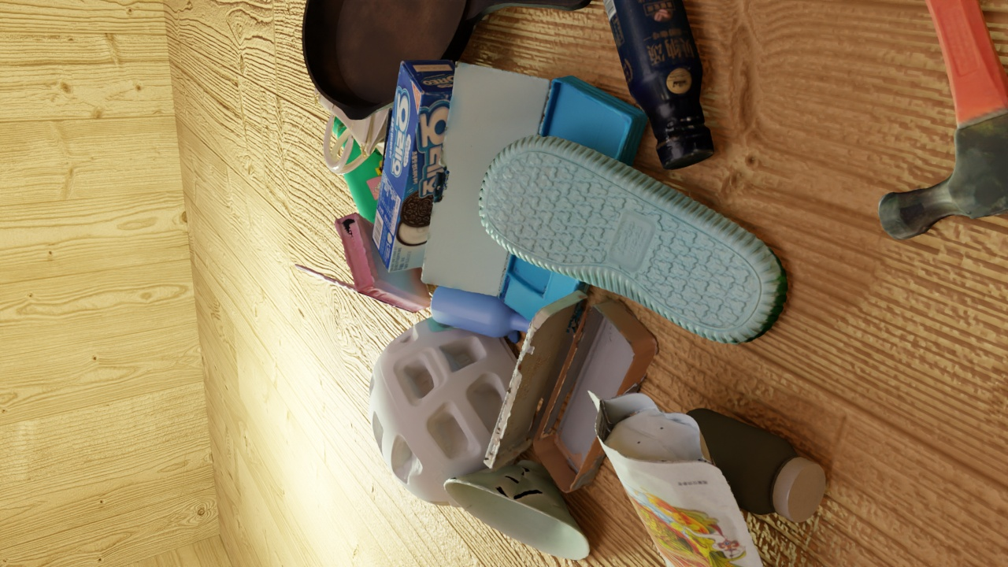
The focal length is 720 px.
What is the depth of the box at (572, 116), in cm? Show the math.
Opposite edges: (581, 79), (502, 303)
Physical size ≈ 22.6 cm
Size in pixels = √((581 − 502)² + (303 − 79)²) = 238 px
Depth = focal length × physical size / size in pixels = 720 × 22.6 / 238 = 68.4 cm
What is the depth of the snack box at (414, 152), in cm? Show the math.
Opposite edges: (429, 61), (398, 270)
Physical size ≈ 21.2 cm
Size in pixels = √((429 − 398)² + (270 − 61)²) = 211 px
Depth = focal length × physical size / size in pixels = 720 × 21.2 / 211 = 72.3 cm
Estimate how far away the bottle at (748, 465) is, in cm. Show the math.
Opposite edges: (687, 414), (823, 469)
Physical size ≈ 11.0 cm
Size in pixels = √((823 − 687)² + (469 − 414)²) = 147 px
Depth = focal length × physical size / size in pixels = 720 × 11.0 / 147 = 53.9 cm
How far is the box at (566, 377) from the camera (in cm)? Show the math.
Opposite edges: (581, 292), (501, 467)
Physical size ≈ 18.7 cm
Size in pixels = √((581 − 501)² + (467 − 292)²) = 192 px
Depth = focal length × physical size / size in pixels = 720 × 18.7 / 192 = 70.1 cm
